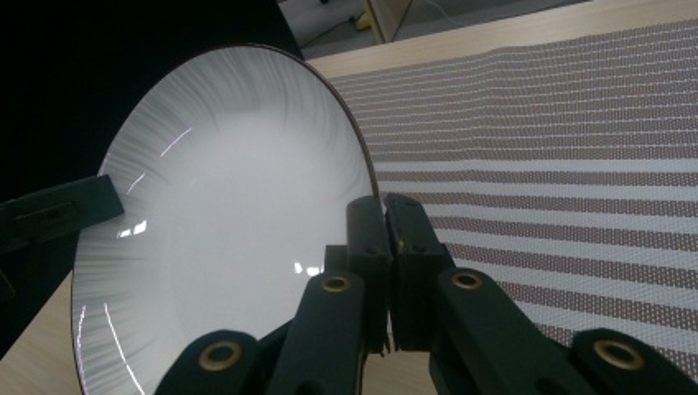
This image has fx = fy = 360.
> Distance from the plate @ [229, 204] to the point at [425, 262]?
[1] 11.5 inches
[2] 5.4 inches
[3] 2.5 inches
2
> Which is at a greater distance from the camera, the point at [55, 142] or the plate @ [229, 204]?
[1] the point at [55, 142]
[2] the plate @ [229, 204]
1
> Let me know the depth of the point at [191, 313].
[1] 15.9 inches
[2] 7.3 inches
[3] 3.4 inches
[4] 1.5 inches
2
> how far away is the point at [425, 262] from the camera in this shot
[1] 3.0 inches
[2] 1.8 inches
1
> For the log: distance between the point at [55, 142] and the point at [404, 369]?
[1] 40.9 inches
[2] 16.8 inches
[3] 26.2 inches
1
> Order the point at [107, 78] and the point at [158, 275] by distance to the camera: which is closest?
[1] the point at [158, 275]
[2] the point at [107, 78]
1
